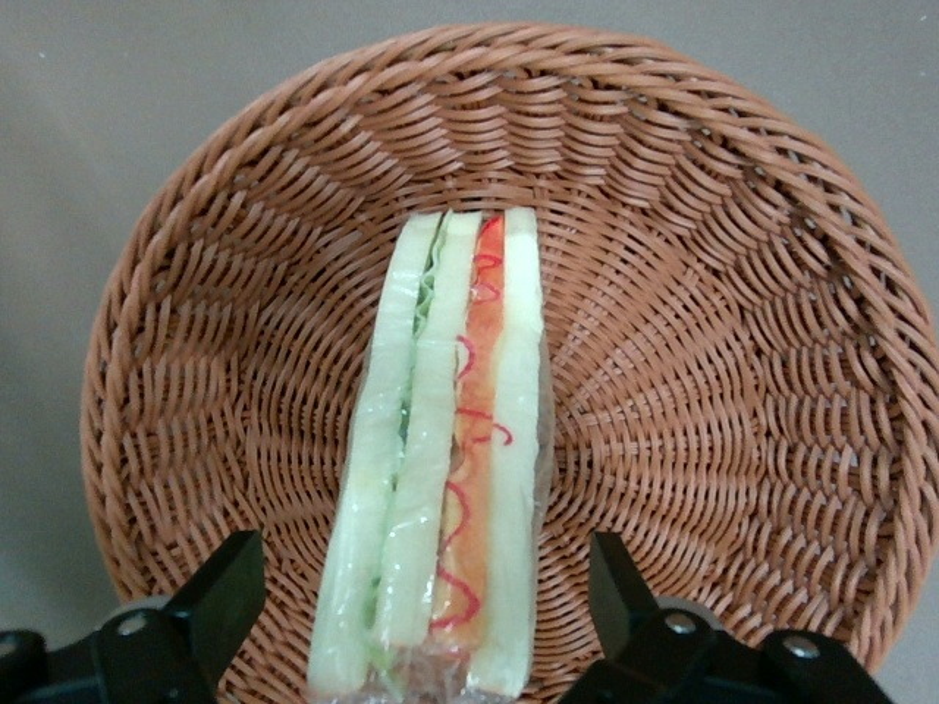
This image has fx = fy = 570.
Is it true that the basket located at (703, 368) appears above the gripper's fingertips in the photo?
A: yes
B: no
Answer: A
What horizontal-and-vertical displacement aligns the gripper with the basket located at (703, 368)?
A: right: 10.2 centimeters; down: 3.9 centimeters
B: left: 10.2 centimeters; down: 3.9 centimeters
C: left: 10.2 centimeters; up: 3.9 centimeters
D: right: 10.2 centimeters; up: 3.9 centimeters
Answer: D
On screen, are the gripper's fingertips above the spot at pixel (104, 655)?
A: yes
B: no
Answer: A
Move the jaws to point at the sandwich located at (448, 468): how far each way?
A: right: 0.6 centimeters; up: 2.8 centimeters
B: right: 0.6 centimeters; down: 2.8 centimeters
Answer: A
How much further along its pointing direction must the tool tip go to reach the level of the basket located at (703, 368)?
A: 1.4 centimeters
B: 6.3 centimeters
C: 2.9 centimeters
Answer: B
